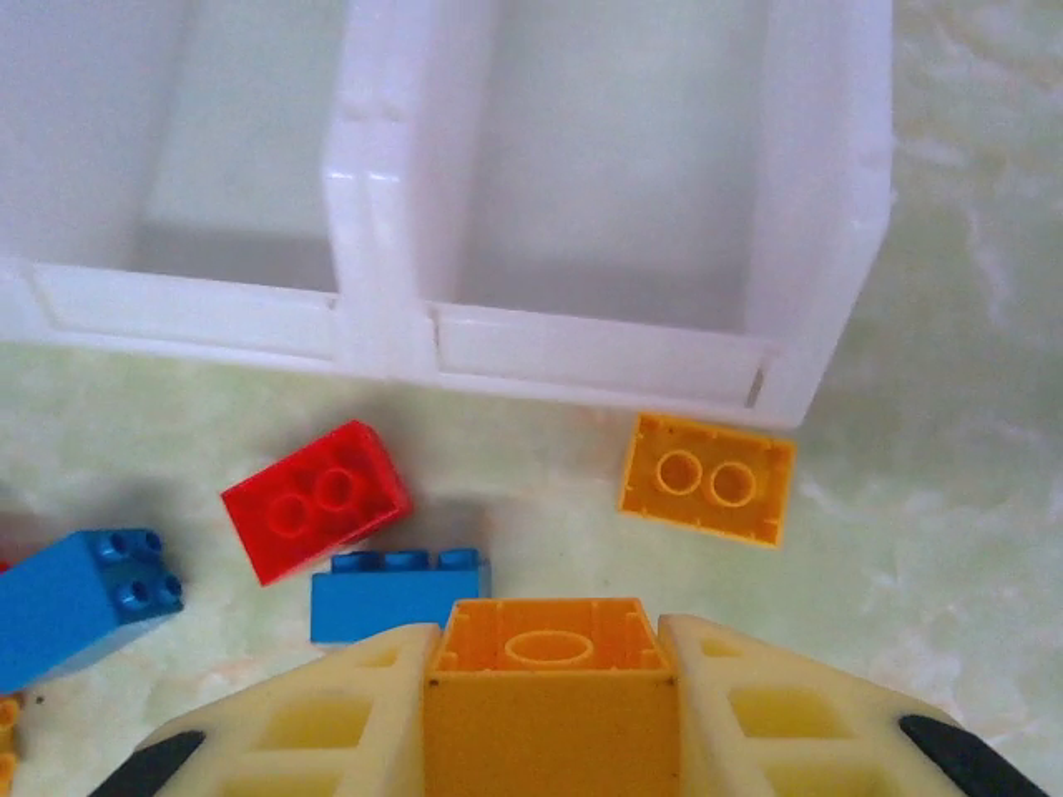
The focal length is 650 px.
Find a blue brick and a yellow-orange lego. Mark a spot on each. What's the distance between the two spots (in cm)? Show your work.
Blue brick: at (93, 590), depth ≈ 18.5 cm
Yellow-orange lego: at (718, 480), depth ≈ 19.6 cm
Gap across the image ≈ 18.6 cm
Depth gap = 19.6 - 18.5 = 1.1 cm
Straight-line distance = sqrt(gap across the image^2 + depth gap^2) = sqrt(18.6^2 + 1.1^2) = 18.6 cm
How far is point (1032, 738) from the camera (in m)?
0.195
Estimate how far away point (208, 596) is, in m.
0.214
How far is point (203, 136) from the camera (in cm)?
23.9
